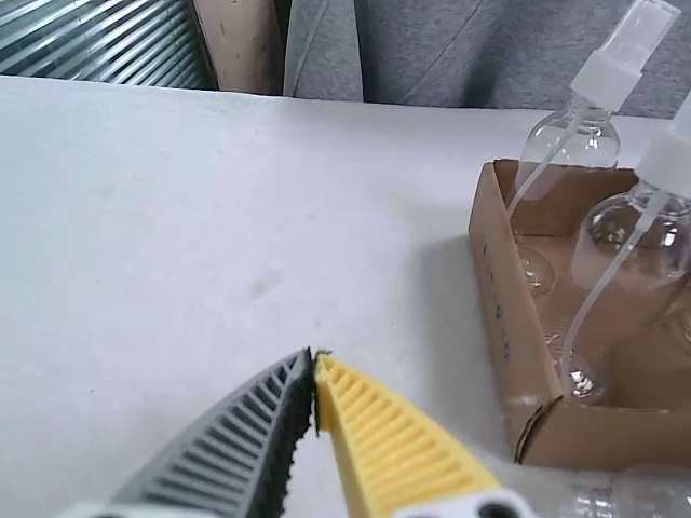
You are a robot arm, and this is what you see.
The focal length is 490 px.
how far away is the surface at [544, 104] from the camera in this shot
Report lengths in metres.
Approx. 0.560 metres.
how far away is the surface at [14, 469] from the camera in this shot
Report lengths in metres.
Approx. 0.244 metres.
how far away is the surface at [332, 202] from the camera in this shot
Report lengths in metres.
Approx. 0.403 metres.
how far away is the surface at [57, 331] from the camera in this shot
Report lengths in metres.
Approx. 0.307 metres.
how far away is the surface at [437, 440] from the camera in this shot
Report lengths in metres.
Approx. 0.100 metres.
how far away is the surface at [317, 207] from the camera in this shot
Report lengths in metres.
Approx. 0.396 metres.
